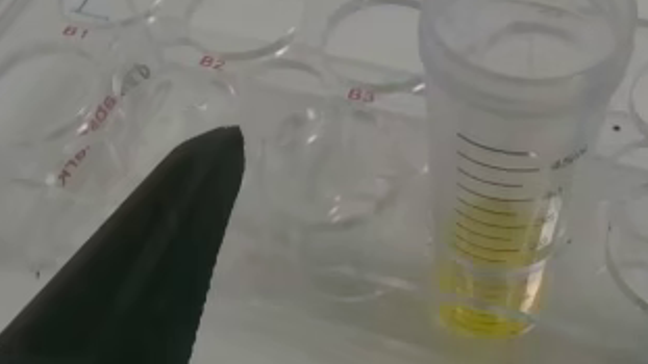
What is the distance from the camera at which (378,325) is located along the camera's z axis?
195 millimetres

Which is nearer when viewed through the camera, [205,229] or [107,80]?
[205,229]

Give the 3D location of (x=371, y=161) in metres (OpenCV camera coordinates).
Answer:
(0.015, -0.006, 0.209)

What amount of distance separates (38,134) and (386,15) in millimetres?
131

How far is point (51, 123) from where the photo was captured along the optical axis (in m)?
0.254

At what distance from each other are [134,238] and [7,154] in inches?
6.45

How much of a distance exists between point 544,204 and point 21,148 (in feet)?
0.645

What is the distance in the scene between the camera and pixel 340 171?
209 millimetres

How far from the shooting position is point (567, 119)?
9.3cm

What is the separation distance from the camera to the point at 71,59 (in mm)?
269

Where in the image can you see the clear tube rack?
(46, 55)

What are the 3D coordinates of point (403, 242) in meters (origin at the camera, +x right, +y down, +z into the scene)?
(0.024, 0.018, 0.201)

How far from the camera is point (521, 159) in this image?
0.100 m

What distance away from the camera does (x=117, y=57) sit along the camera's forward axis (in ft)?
0.876

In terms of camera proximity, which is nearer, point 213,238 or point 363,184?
point 213,238

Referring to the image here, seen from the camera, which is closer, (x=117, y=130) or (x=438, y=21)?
(x=438, y=21)

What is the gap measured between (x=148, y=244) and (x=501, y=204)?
5.6cm

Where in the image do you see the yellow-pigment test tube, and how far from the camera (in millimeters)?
(501, 119), 94 millimeters

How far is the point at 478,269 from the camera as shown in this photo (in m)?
0.136
